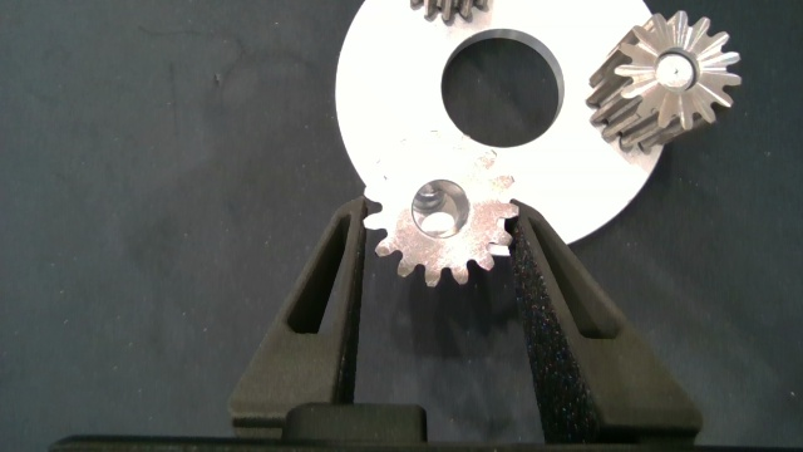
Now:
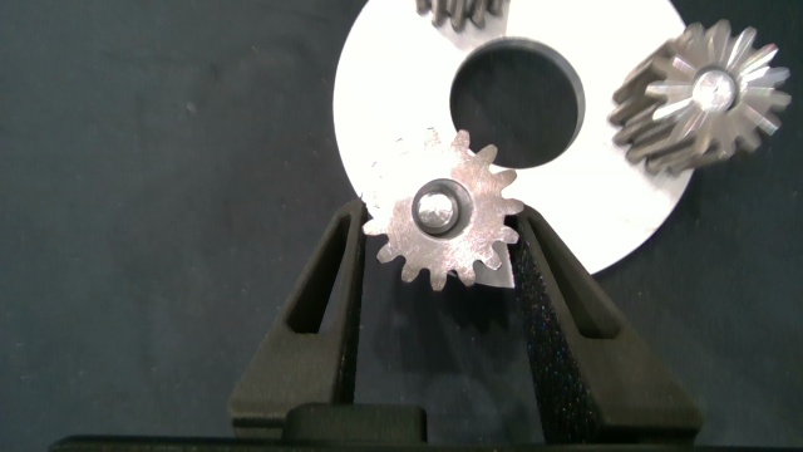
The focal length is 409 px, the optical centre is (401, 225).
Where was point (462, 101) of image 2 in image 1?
[453, 86]
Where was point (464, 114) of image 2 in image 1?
[455, 100]
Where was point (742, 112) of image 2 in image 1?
[698, 91]
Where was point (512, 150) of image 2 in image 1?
[498, 129]
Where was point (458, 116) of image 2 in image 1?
[450, 101]
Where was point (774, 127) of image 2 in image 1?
[727, 104]
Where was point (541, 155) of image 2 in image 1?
[525, 134]
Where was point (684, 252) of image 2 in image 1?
[656, 221]
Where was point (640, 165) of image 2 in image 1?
[615, 142]
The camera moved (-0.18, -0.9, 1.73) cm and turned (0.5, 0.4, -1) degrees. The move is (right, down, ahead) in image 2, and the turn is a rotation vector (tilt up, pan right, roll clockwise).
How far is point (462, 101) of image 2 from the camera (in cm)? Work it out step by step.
Match in image 1: (453, 86)
Lens distortion: small
Corrected for the turn = (453, 86) rotated by (-0.5, -0.4, 1) degrees = (452, 91)
Parallax in x = 452 - 462 = -10 px
Pixels from centre = 452 - 401 = 51 px
Depth = (focal length · move right - pixels from centre · move ahead) / parallax = (409 · (-0.18) - 51 · 1.73) / (-10) = (-73.62 - 88.23) / (-10) = -161.85 / (-10) = 16.2 cm
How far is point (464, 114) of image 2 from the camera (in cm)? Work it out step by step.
Match in image 1: (455, 100)
Lens distortion: small
Corrected for the turn = (455, 100) rotated by (-0.5, -0.4, 1) degrees = (454, 105)
Parallax in x = 454 - 464 = -10 px
Pixels from centre = 454 - 401 = 53 px
Depth = (focal length · move right - pixels from centre · move ahead) / parallax = (409 · (-0.18) - 53 · 1.73) / (-10) = (-73.62 - 91.69) / (-10) = -165.31 / (-10) = 16.5 cm
